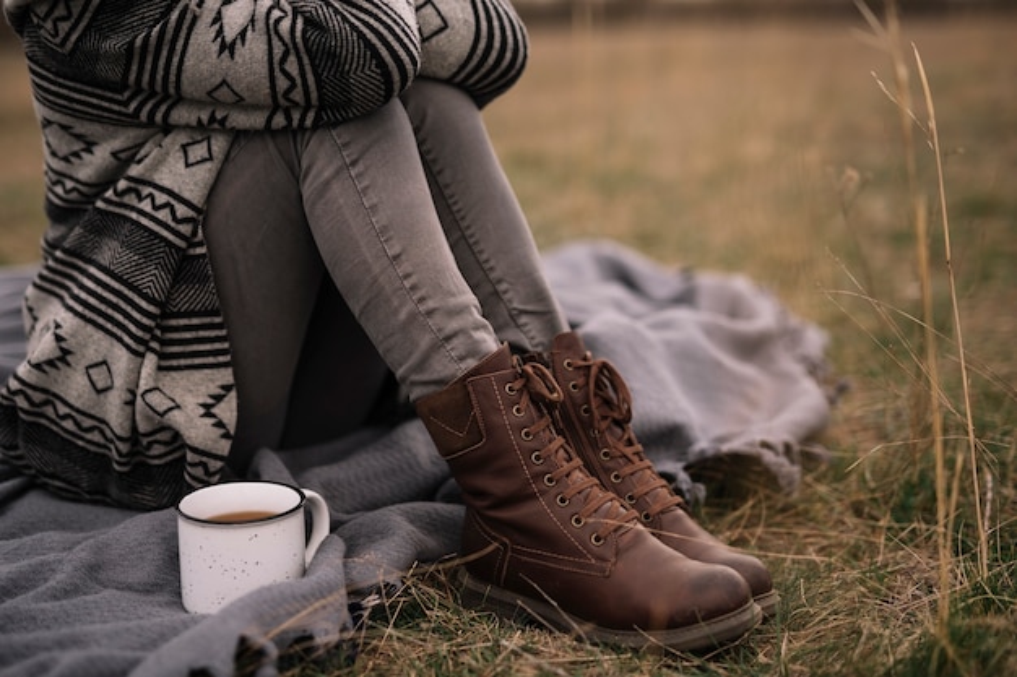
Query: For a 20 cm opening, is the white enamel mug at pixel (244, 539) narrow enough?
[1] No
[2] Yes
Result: [2] Yes
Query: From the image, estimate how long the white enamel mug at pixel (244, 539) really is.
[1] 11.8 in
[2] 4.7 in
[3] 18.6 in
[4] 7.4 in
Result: [2] 4.7 in
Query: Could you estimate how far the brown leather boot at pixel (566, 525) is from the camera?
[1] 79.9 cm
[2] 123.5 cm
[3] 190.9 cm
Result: [2] 123.5 cm
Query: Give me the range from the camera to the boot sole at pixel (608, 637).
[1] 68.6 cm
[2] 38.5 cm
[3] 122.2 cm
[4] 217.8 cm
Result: [3] 122.2 cm
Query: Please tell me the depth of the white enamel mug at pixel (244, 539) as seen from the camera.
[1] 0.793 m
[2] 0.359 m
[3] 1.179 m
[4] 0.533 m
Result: [3] 1.179 m
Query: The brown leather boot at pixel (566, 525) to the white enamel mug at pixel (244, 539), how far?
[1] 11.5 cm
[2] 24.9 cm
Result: [2] 24.9 cm
